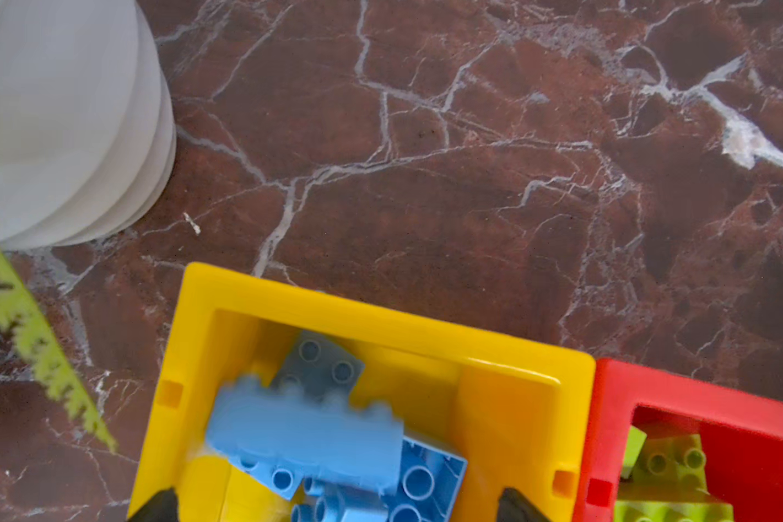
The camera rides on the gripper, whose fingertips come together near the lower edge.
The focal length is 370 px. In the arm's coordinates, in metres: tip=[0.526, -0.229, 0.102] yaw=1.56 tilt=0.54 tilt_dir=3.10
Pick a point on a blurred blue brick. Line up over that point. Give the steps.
Blurred blue brick: at (307, 440)
Spot straight below the gripper: (330, 464)
Error right in the picture: about -0.008 m
Error up in the picture: about 0.008 m
Picture right, in the arm's axes = (cos(yaw), sin(yaw)) = (cos(1.56), sin(1.56)) = (0.011, 1.000)
Picture up, in the arm's axes = (-sin(yaw), cos(yaw)) = (-1.000, 0.011)
Move = error right * picture right + error up * picture up = -0.008 * (0.011, 1.000) + 0.008 * (-1.000, 0.011) = (-0.008, -0.008) m
Goal = tip + move = (0.526, -0.229) + (-0.008, -0.008) = (0.518, -0.237) m
Length of the move = sqrt((-0.008)^2 + (-0.008)^2) = 0.011 m
Lined up to begin with (within 0.02 m)? 0.011 < 0.02, so yes
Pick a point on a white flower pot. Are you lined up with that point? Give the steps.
White flower pot: at (55, 115)
Spot straight below the gripper: (330, 464)
Error right in the picture: about -0.068 m
Error up in the picture: about 0.093 m
Picture right, in the arm's axes = (cos(yaw), sin(yaw)) = (cos(1.56), sin(1.56)) = (0.011, 1.000)
Picture up, in the arm's axes = (-sin(yaw), cos(yaw)) = (-1.000, 0.011)
Move = error right * picture right + error up * picture up = -0.068 * (0.011, 1.000) + 0.093 * (-1.000, 0.011) = (-0.094, -0.067) m
Goal = tip + move = (0.526, -0.229) + (-0.094, -0.067) = (0.432, -0.296) m
Length of the move = sqrt((-0.094)^2 + (-0.067)^2) = 0.115 m
Lined up (within 0.02 m)? 0.115 >= 0.02, so no
